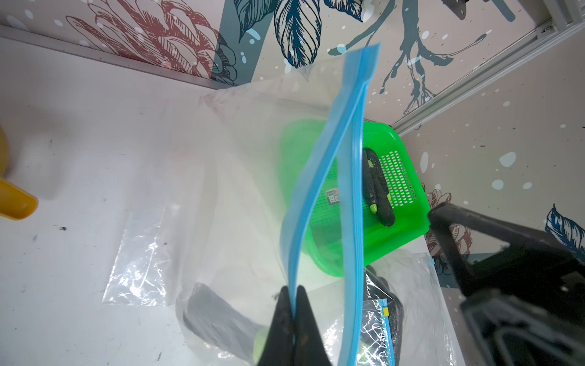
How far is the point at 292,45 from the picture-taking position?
1.414 ft

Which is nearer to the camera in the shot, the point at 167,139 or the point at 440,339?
the point at 167,139

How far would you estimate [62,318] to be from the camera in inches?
9.12

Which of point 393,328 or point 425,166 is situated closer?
point 393,328

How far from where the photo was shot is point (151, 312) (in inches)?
10.61

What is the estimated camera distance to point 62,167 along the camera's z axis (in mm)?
274

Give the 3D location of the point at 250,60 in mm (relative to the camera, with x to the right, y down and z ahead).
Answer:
(-87, -239, 443)

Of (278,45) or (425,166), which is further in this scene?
(425,166)

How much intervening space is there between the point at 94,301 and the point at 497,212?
0.81 metres

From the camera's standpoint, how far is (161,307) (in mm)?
276

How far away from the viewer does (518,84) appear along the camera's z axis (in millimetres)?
504

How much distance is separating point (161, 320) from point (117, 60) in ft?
1.36

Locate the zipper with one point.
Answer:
[317,165]

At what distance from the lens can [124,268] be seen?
0.27 metres

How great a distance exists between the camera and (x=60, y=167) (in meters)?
0.27

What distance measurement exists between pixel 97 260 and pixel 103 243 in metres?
0.02

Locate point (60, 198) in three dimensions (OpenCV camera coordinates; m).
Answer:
(-0.296, 0.023, 0.264)

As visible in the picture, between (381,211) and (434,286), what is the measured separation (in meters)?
0.25
